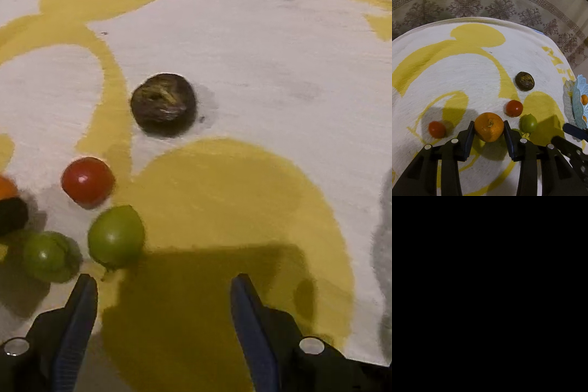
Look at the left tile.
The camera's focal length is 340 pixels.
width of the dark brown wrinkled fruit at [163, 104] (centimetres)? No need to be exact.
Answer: Maybe 4 centimetres.
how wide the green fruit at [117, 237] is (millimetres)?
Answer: The green fruit at [117, 237]: about 30 millimetres.
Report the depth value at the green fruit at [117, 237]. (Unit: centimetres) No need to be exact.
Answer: It's 16 centimetres away.
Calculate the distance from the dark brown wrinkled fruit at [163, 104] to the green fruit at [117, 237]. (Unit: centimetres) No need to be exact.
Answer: Close to 8 centimetres.
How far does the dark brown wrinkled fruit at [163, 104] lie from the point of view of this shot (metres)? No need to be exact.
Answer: 0.18 metres or so.
